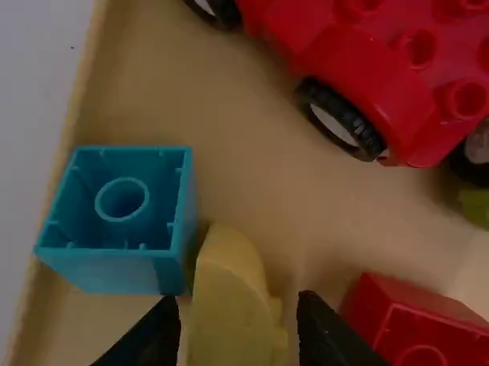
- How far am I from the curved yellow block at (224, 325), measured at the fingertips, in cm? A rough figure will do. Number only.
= 2
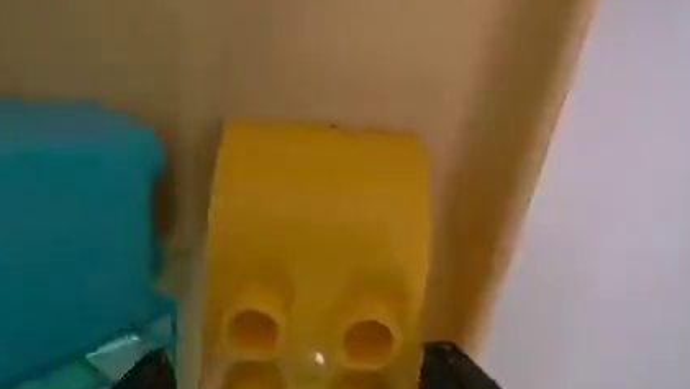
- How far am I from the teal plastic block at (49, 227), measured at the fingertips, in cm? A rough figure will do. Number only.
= 4
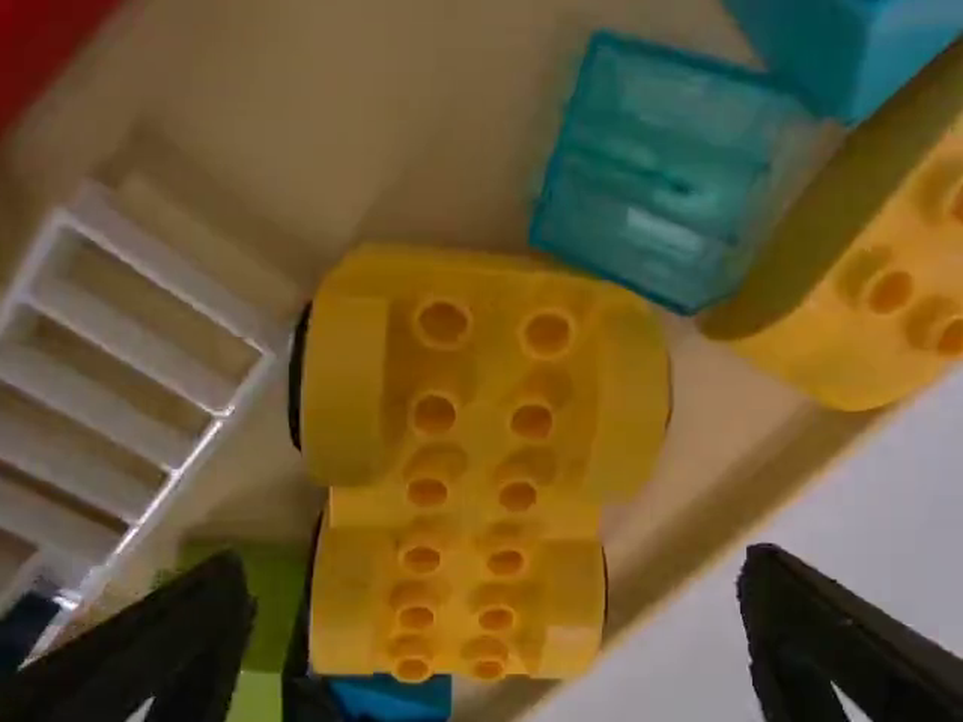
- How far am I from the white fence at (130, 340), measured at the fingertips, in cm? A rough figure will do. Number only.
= 8
